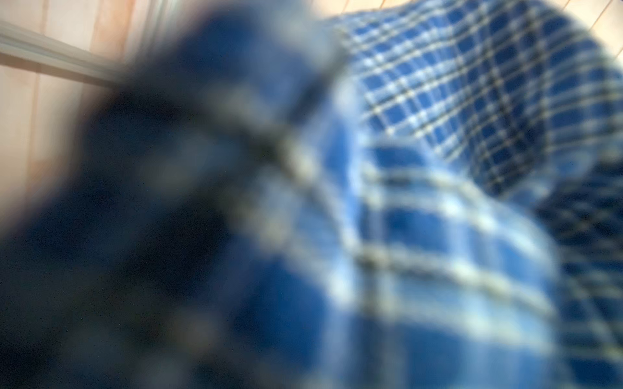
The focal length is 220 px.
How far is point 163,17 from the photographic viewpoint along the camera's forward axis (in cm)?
44.5

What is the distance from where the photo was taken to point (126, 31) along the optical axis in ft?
1.355

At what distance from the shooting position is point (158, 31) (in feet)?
1.481

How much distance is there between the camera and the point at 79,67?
334 millimetres

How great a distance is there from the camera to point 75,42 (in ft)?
1.141

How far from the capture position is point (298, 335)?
0.048 metres

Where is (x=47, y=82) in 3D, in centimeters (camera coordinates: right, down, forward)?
(-40.0, -17.0, 33.7)

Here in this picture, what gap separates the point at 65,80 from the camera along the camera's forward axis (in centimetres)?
35.8

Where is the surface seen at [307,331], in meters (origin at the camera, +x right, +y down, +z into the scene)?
(0.000, 0.027, 0.048)

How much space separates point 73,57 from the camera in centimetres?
32.3

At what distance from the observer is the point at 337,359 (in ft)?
0.169

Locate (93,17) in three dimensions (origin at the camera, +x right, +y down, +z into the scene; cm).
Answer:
(-34.8, -28.0, 35.7)

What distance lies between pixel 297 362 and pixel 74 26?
542 millimetres
